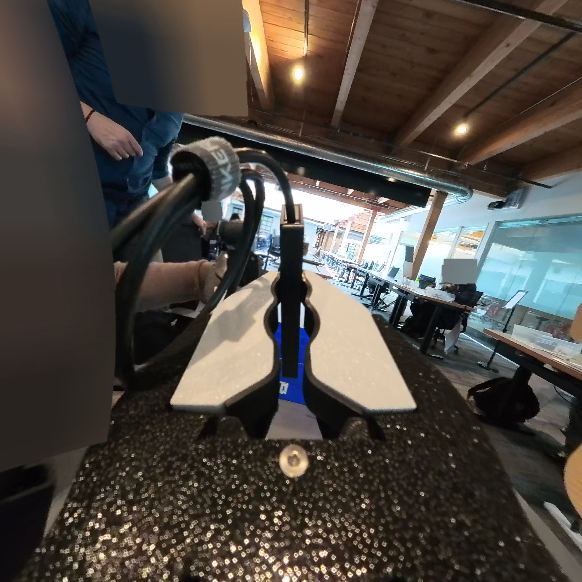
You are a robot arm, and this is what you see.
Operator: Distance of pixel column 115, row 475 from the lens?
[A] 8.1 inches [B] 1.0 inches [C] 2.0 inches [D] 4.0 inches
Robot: C
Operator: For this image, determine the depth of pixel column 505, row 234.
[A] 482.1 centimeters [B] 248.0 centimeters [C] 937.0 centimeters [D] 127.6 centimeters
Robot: A
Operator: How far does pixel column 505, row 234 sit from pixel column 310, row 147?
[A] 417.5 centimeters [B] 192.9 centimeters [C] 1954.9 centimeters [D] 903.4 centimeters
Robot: A
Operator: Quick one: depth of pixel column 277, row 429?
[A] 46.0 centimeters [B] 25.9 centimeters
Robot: A
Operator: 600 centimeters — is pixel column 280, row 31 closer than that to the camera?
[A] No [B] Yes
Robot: B
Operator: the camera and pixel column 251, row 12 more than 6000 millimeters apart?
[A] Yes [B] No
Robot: B
